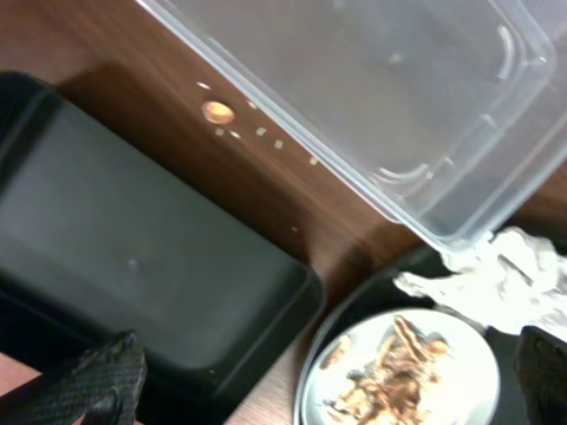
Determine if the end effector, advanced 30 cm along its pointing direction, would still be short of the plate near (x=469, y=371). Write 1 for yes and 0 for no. 0
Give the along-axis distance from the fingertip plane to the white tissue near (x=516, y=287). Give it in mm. 189 mm
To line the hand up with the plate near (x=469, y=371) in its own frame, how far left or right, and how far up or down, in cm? 13.3 cm to the right and 22.8 cm down
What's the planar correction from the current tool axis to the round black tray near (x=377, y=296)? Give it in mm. 40 mm to the right and 146 mm down
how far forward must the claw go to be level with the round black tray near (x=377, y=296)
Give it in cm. 20.5 cm
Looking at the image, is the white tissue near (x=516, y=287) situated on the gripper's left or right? Right
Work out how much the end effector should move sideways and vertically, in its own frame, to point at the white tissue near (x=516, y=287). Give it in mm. 153 mm to the right and 123 mm down
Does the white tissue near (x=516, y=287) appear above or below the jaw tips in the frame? Above
